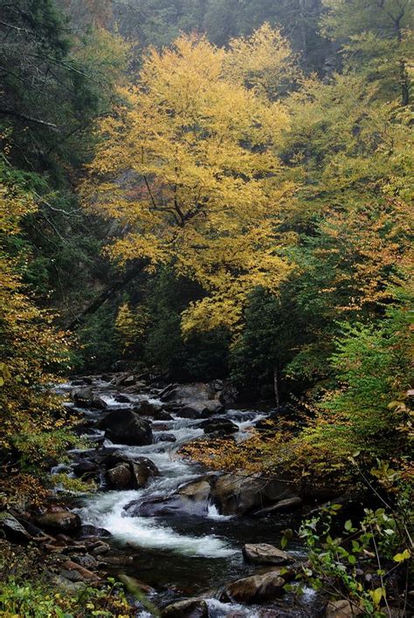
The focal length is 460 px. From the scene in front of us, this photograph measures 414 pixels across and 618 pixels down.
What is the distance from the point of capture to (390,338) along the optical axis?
20.5ft

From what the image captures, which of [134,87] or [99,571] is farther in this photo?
[134,87]

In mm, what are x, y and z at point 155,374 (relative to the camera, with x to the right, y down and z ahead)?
(-2413, 3062, 21234)

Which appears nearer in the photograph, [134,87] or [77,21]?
[134,87]

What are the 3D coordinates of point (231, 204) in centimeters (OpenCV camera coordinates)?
(71, -310, 1358)

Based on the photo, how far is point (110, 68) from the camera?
778 inches

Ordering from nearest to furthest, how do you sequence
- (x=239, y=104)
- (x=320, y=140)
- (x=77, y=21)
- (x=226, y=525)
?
1. (x=226, y=525)
2. (x=239, y=104)
3. (x=320, y=140)
4. (x=77, y=21)

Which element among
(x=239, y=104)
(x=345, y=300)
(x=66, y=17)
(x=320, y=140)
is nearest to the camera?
(x=345, y=300)

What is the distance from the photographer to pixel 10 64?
1175 cm

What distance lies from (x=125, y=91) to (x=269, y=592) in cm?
1595

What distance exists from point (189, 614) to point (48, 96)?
1210 centimetres

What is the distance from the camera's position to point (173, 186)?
13.8 meters

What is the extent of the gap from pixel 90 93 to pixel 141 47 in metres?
28.2

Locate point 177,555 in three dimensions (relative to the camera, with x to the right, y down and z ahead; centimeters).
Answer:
(-45, 377, 698)

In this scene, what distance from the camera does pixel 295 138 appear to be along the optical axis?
19453mm

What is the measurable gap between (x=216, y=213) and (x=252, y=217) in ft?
6.68

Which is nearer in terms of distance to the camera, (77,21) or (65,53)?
(65,53)

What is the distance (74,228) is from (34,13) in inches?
205

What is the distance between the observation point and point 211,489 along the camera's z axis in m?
9.00

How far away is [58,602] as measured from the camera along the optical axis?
409 cm

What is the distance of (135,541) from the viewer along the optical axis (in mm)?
7535

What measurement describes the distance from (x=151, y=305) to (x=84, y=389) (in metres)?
7.74

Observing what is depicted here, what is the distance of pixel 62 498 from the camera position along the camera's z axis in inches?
350
